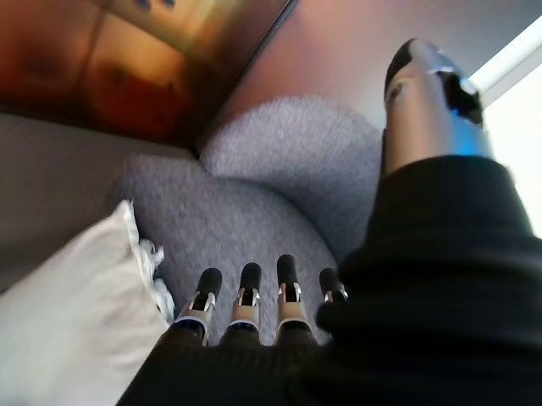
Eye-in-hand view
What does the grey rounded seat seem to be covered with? Woven or felt-like fabric
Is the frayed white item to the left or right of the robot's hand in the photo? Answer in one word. Left
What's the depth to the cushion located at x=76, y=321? 30.7 centimeters
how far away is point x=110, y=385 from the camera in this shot 28.9 centimeters
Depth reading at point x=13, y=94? 73.1 centimeters
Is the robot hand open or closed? The hand is open, with its fingers extended and the thumb held apart.
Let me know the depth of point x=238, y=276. 42.6 centimeters
